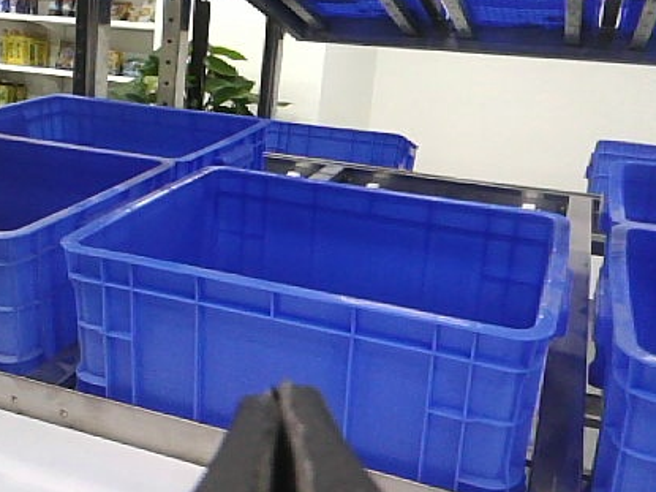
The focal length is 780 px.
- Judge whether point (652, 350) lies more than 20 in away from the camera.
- yep
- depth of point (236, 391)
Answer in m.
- 0.678 m
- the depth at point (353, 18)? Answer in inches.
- 98.3 in
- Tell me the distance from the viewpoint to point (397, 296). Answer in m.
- 0.924 m
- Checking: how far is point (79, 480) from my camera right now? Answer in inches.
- 25.3 in
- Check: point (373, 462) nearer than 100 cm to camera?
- yep
